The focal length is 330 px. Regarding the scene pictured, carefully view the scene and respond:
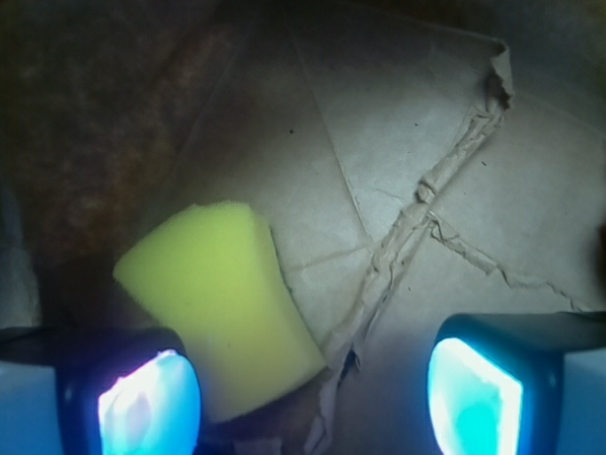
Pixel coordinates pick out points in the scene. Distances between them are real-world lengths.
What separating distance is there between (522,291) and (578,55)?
0.086 meters

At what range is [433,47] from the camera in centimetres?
11.2

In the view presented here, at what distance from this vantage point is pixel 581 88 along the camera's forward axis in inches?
4.19

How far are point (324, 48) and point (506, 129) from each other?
6.7 cm

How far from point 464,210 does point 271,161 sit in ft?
0.211

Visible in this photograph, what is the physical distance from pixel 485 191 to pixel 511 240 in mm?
17

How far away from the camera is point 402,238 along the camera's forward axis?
0.103 meters

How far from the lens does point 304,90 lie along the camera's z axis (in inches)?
4.39

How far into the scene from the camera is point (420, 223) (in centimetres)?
10.3

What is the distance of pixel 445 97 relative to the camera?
0.358 ft

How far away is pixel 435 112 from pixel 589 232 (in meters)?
0.064

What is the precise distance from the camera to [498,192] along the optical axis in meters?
0.104

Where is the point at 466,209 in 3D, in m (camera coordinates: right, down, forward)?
(0.052, -0.006, 0.104)

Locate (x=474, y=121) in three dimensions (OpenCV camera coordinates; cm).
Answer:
(5.7, -3.5, 10.7)

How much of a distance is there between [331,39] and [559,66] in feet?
0.265

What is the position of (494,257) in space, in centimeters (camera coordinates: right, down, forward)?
(6.0, 0.9, 10.1)

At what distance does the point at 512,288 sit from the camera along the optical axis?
10.0 centimetres

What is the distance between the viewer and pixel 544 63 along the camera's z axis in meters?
0.108
